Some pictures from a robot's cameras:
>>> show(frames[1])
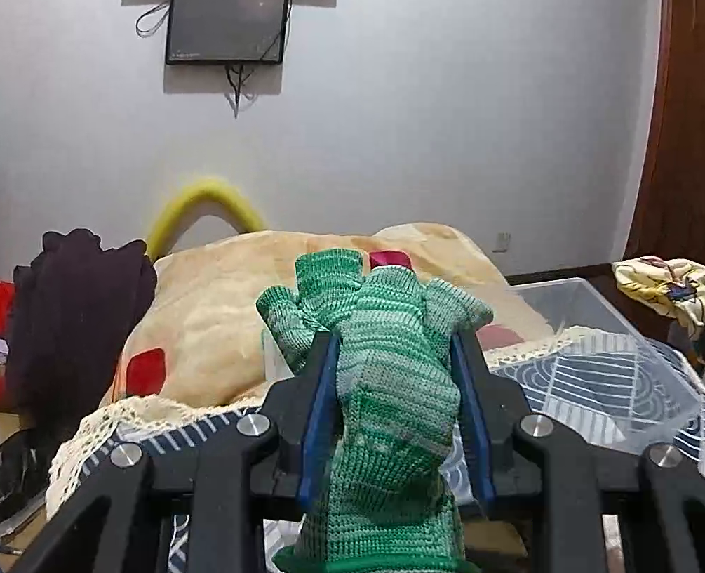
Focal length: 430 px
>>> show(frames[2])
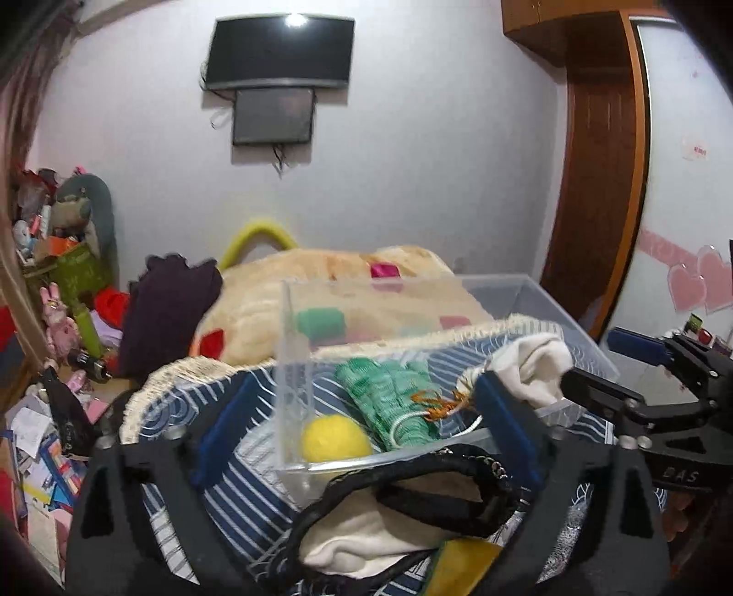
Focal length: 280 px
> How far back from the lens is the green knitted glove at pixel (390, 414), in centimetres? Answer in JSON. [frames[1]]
{"result_cm": 10.2}
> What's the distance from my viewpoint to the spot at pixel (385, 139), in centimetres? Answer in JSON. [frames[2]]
{"result_cm": 136.2}
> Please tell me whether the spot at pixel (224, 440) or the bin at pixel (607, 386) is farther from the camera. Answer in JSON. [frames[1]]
{"result": "bin at pixel (607, 386)"}
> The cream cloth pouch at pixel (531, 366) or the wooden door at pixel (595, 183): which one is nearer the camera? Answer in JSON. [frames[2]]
{"result": "cream cloth pouch"}
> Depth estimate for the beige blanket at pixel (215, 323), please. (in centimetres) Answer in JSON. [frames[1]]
{"result_cm": 60.3}
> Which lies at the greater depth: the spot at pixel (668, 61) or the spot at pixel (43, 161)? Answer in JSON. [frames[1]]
{"result": "spot at pixel (668, 61)"}
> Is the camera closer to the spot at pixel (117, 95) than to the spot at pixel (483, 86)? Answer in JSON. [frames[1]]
{"result": true}
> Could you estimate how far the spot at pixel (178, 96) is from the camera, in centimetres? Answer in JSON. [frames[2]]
{"result_cm": 91.1}
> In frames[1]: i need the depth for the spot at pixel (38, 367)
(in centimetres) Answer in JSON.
{"result_cm": 53.6}
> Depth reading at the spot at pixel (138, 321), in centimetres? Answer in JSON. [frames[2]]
{"result_cm": 50.2}
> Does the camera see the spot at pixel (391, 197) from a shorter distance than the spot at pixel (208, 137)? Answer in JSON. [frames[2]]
{"result": false}
